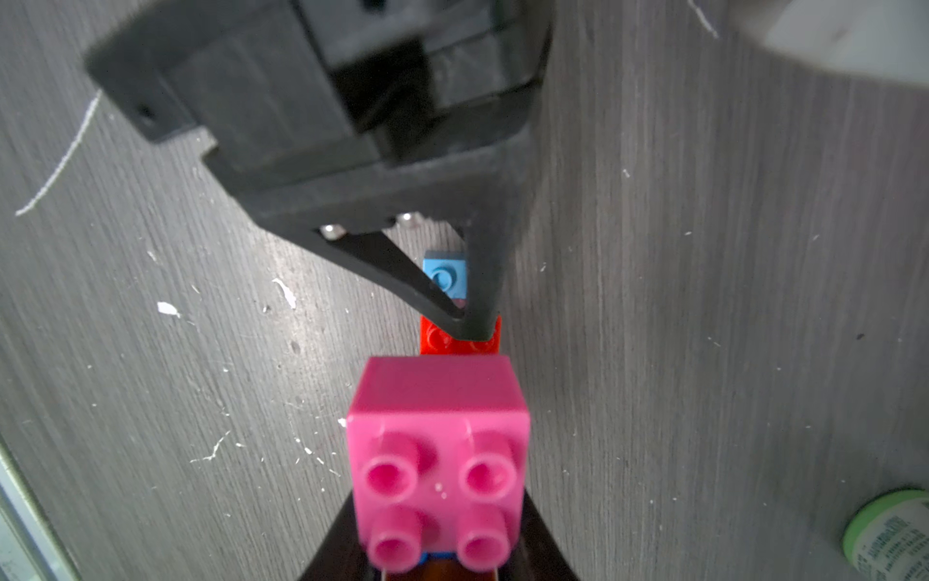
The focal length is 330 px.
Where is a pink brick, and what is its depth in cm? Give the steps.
Location: (437, 412)
Endpoints: (350, 465), (525, 462)
Span in the image = sqrt((525 - 350)^2 + (465 - 462)^2) = 175 px
Real span: about 3.1 cm
Distance from the camera = focal length * real span / span in the image = 330 * 3.1 / 175 = 5.8 cm
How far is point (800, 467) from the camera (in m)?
0.19
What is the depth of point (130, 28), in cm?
4.8
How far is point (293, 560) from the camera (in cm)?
20.4
